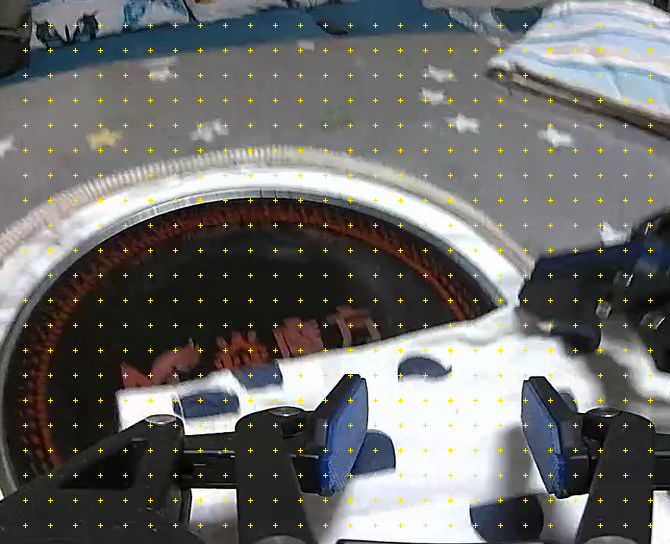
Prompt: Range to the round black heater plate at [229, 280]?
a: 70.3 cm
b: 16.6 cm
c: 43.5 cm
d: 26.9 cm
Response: d

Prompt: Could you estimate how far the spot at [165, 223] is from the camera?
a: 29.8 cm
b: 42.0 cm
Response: a

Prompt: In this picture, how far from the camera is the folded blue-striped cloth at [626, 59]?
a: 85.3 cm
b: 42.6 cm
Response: b

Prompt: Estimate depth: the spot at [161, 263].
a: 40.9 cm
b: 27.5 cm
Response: b

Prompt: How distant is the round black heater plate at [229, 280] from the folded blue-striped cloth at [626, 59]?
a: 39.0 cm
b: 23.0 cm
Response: a

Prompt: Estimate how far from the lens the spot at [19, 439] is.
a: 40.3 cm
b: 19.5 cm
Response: b

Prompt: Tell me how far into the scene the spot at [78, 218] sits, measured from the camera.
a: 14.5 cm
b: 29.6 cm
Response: b

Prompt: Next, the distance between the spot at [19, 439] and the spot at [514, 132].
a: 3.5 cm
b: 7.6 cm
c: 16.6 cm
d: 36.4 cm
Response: d

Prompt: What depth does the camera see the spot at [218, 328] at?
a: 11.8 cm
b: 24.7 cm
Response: b

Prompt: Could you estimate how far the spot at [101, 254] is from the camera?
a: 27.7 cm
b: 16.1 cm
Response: a

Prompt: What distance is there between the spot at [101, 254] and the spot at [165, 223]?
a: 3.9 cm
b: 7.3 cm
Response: a

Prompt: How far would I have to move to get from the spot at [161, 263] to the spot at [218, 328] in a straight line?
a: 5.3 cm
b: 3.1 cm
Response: a

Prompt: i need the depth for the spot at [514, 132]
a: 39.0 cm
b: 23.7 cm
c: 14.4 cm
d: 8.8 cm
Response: a

